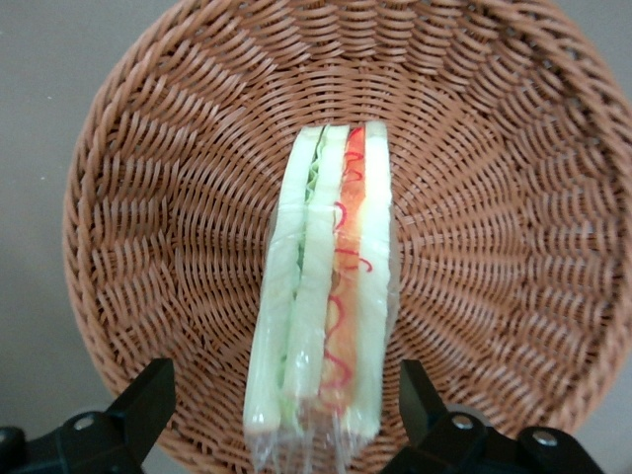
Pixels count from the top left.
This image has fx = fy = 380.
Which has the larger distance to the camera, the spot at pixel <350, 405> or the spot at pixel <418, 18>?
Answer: the spot at pixel <418, 18>
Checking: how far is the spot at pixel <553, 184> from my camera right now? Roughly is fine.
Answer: ~21cm
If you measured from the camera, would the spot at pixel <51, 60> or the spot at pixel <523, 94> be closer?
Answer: the spot at pixel <523, 94>
